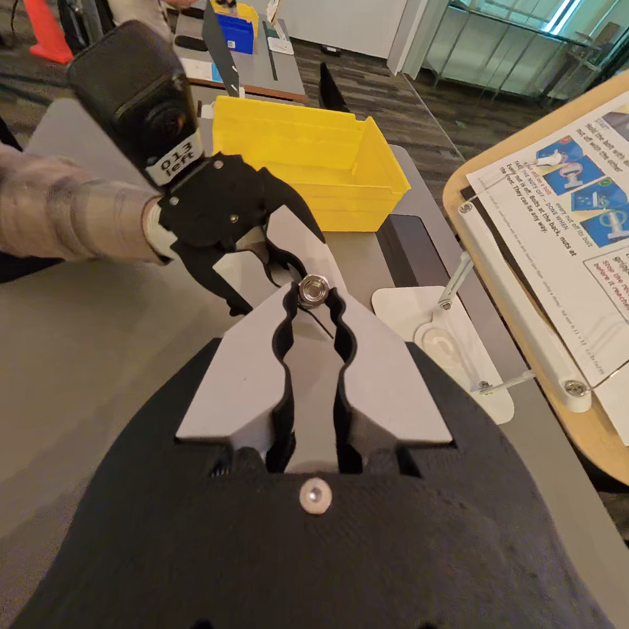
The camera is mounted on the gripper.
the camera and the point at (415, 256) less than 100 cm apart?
Yes
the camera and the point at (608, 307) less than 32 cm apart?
Yes
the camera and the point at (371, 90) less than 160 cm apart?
No
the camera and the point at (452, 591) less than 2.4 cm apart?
No
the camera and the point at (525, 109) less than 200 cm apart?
No
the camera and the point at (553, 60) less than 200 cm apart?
No
